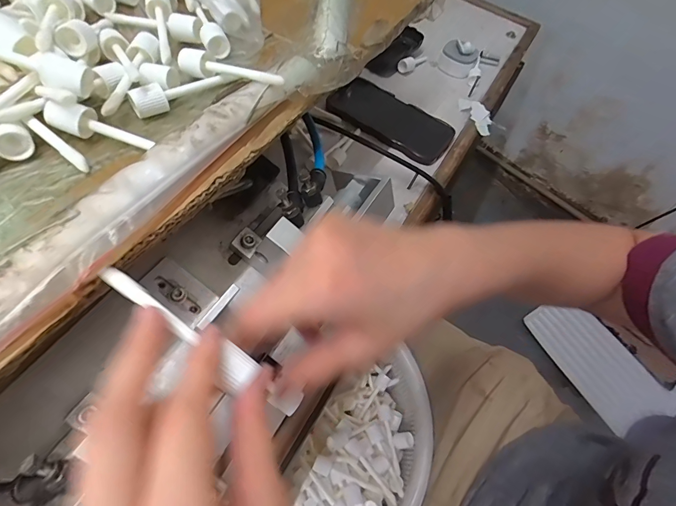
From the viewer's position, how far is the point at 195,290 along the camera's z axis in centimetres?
28.4

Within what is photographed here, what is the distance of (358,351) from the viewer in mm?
186

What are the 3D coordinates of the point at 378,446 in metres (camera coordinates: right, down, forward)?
(0.051, 0.244, 0.464)

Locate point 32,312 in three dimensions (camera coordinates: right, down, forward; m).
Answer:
(-0.138, 0.027, 0.167)

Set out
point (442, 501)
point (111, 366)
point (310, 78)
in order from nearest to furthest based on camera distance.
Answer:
point (111, 366), point (310, 78), point (442, 501)

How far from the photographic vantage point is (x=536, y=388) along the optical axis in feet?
1.51

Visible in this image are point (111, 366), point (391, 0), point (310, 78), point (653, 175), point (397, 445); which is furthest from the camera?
point (653, 175)

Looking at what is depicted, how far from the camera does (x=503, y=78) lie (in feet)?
1.94

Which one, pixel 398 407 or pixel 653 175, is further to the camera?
pixel 653 175

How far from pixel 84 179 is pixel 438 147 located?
1.267 feet

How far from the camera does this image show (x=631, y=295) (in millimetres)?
292

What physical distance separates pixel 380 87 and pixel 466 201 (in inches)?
49.75

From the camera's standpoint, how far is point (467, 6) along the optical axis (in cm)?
69.8

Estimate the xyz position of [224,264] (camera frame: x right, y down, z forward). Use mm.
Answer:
(-94, 10, 306)

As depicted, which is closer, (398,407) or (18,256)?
(18,256)

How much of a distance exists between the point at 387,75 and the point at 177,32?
13.68 inches

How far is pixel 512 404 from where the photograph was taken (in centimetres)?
43.6

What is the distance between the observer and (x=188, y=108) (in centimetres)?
26.1

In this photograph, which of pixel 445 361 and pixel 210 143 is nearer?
pixel 210 143

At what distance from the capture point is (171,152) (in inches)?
8.41

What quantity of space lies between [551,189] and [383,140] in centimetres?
115.6

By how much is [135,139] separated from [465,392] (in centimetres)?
44.2

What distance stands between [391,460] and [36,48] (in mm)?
513
